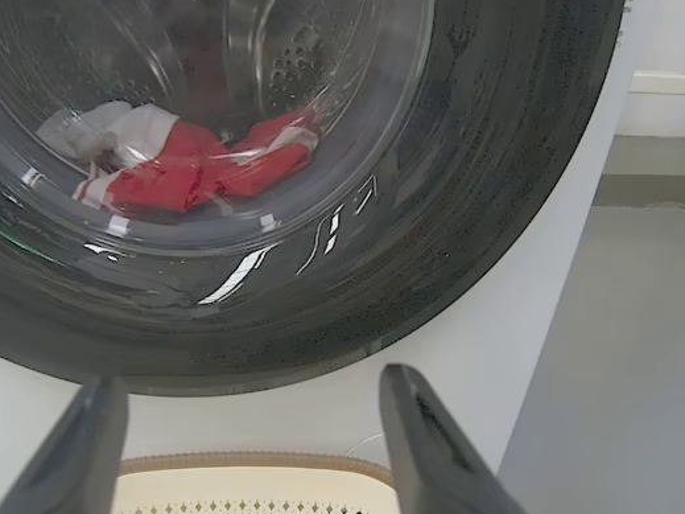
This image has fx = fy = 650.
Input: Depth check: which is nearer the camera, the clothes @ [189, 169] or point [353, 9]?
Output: point [353, 9]
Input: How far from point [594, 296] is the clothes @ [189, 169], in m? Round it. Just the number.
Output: 0.77
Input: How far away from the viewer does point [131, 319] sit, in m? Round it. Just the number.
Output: 0.41
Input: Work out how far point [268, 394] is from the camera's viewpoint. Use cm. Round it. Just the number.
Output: 51
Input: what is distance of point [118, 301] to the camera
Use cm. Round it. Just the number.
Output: 41
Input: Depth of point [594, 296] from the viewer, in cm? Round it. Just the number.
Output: 105
